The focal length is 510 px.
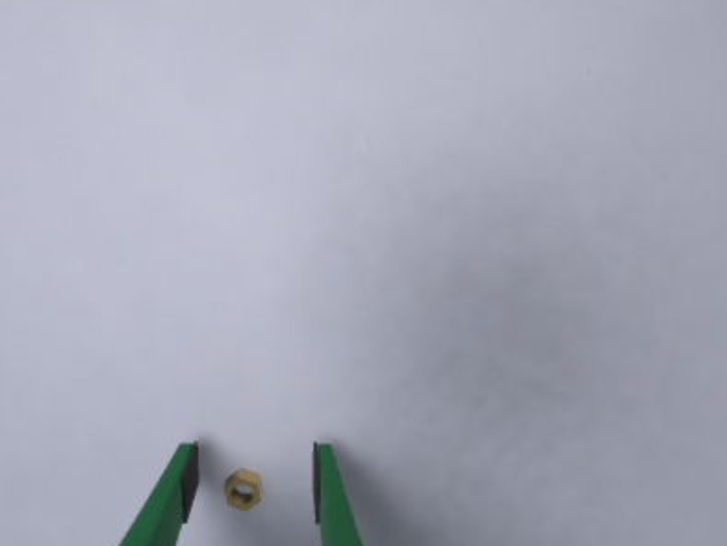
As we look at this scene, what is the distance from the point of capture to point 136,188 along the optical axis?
0.527 feet

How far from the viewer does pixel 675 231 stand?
0.585 feet

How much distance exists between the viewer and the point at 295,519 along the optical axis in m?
0.186

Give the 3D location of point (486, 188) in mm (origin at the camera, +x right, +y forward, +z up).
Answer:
(37, 171, 25)

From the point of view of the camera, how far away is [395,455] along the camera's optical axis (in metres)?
0.185

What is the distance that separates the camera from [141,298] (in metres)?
0.167

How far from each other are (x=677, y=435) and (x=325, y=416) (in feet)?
0.409

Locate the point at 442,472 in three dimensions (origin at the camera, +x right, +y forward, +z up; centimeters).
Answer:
(2.9, 18.8, -7.5)

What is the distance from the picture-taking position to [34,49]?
151 mm

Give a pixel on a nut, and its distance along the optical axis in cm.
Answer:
[238,496], 17.9 cm

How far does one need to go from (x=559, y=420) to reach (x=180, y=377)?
13.6cm

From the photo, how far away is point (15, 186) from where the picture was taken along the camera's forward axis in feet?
0.515

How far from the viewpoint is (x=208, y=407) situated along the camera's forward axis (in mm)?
176
